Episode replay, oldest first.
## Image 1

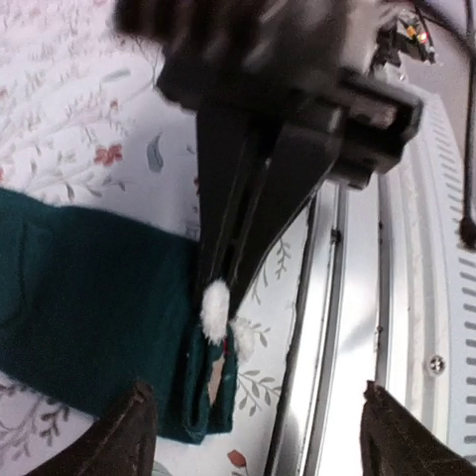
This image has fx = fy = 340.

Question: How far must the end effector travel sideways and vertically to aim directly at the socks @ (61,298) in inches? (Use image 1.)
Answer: Left by 3.2 inches, up by 0.4 inches.

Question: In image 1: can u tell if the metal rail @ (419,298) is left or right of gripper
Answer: Right.

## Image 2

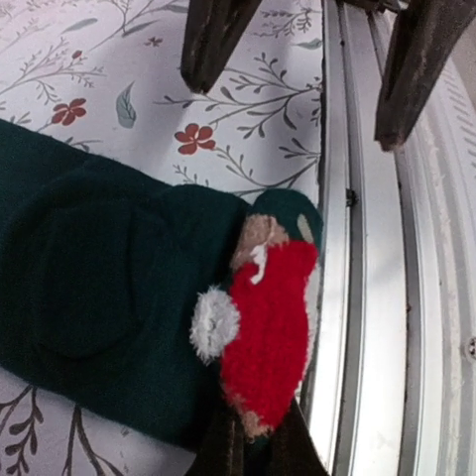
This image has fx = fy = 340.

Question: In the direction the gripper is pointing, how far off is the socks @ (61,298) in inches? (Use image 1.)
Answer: 1.5 inches.

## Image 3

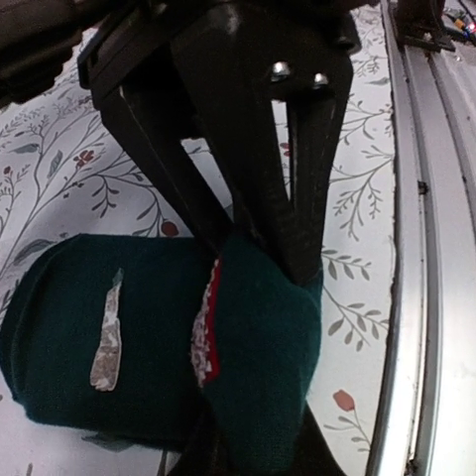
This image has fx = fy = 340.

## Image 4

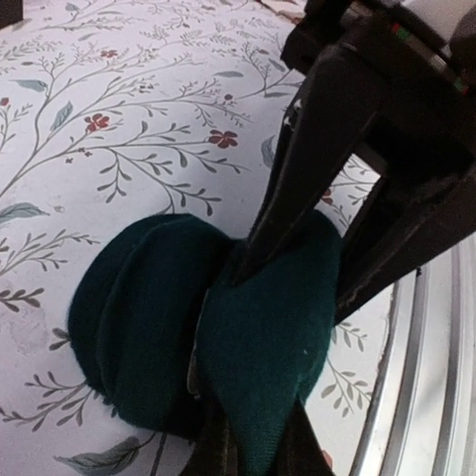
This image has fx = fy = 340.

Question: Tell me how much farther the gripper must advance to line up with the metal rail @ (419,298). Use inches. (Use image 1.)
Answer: 3.0 inches.

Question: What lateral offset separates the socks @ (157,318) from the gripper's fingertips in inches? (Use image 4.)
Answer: Left by 1.2 inches.

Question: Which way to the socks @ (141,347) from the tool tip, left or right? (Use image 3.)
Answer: Left.

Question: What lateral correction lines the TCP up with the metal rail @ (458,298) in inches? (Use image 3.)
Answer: Right by 3.4 inches.

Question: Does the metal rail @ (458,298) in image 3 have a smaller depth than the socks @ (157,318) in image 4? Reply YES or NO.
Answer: NO.

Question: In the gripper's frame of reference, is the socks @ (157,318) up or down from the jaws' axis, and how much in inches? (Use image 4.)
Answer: Up by 0.8 inches.

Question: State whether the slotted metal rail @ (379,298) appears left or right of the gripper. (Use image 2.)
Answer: Right.

